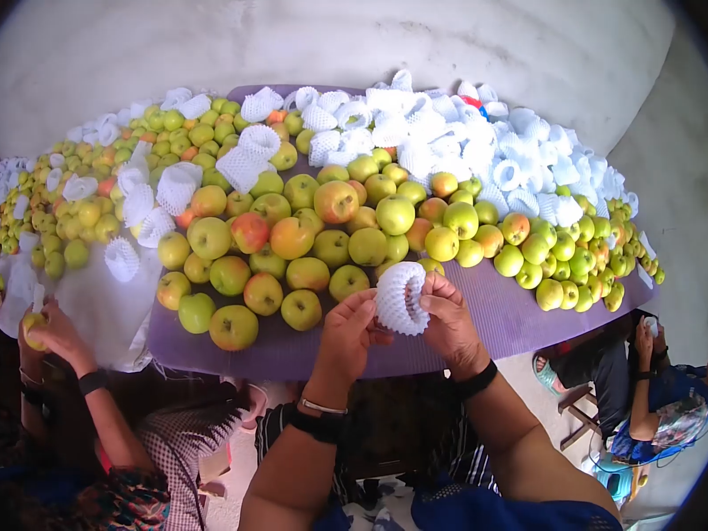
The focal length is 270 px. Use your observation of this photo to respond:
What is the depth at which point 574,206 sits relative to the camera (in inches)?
17.92

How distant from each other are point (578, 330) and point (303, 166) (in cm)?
79.8

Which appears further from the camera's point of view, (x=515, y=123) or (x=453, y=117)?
(x=515, y=123)

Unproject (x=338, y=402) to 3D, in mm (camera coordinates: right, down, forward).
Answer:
(-18, 166, 300)

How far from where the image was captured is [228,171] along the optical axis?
0.418m

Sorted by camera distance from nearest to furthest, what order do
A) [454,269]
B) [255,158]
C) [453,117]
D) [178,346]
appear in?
[178,346] < [255,158] < [454,269] < [453,117]

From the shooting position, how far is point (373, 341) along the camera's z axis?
1.168 feet

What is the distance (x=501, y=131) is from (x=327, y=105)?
0.465m

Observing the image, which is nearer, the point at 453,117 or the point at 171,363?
the point at 171,363

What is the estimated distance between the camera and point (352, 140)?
1.769 feet

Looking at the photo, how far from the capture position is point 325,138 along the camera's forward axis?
1.690ft

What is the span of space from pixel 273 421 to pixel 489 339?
1.309 feet

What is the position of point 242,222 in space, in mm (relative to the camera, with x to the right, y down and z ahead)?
(-163, -63, 373)

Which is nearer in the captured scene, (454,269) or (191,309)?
(191,309)

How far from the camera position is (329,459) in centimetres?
27.4

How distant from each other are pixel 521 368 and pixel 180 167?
4.084 ft

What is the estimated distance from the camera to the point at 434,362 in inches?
16.69

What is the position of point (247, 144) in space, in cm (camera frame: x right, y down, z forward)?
(-19.9, -22.8, 44.7)

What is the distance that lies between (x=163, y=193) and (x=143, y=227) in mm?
94

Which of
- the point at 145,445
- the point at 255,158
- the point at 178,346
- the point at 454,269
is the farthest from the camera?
the point at 454,269

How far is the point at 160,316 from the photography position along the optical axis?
0.383 m

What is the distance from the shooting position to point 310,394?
293 millimetres

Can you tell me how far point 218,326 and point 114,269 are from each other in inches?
11.20
